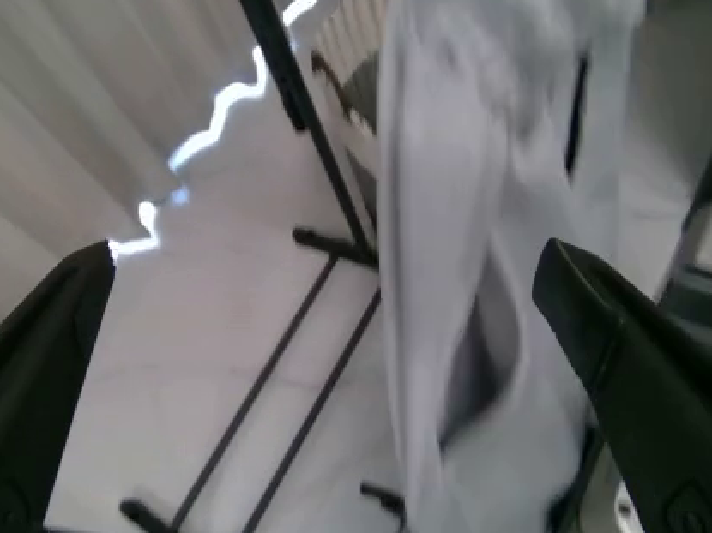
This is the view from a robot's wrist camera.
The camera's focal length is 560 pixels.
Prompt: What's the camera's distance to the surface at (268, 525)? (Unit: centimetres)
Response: 105cm

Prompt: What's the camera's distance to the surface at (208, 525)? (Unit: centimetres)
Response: 107cm

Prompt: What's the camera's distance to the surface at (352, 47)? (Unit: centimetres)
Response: 114cm

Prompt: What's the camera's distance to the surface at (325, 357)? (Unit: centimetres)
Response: 120cm

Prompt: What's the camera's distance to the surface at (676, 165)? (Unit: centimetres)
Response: 128cm

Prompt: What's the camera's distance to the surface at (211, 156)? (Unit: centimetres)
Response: 160cm

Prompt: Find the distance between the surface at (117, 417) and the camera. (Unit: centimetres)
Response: 123cm

